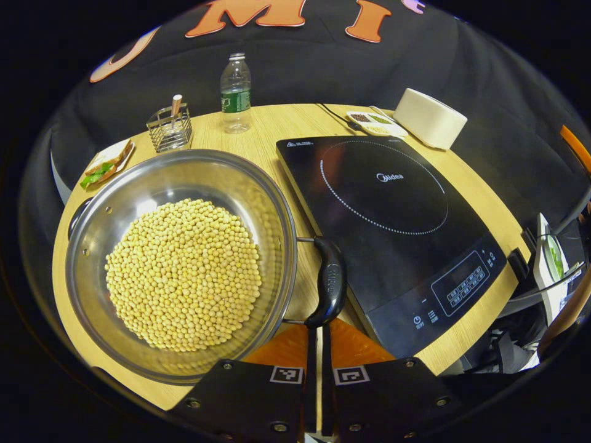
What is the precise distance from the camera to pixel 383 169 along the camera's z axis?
0.819ft

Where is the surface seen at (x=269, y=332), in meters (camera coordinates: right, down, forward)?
(-0.018, 0.080, 0.106)

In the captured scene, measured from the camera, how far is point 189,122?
1.139ft

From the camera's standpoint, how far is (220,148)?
355 millimetres

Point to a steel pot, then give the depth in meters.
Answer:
(217, 175), 0.221 meters

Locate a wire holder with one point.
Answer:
[169, 126]

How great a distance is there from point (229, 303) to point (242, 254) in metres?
0.062

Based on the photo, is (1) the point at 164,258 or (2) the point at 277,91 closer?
(1) the point at 164,258

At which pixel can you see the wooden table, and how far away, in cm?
[265,133], 39.9 cm

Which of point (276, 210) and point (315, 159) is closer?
point (276, 210)

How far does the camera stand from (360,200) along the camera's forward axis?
0.689ft

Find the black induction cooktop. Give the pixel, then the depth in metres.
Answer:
[388,209], 0.205 metres

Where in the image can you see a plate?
[122,162]

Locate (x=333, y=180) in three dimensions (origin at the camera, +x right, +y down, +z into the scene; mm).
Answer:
(46, -56, 228)

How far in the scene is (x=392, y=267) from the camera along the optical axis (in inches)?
6.41

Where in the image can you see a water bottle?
(234, 92)

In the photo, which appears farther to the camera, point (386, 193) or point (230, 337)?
point (386, 193)

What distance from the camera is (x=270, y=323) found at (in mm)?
111

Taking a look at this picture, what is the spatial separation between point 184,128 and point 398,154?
0.410 m

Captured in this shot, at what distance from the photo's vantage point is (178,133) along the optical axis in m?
0.313

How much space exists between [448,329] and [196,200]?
0.335 metres

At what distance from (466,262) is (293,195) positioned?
0.249 meters

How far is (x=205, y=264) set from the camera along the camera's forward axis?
19.5 cm
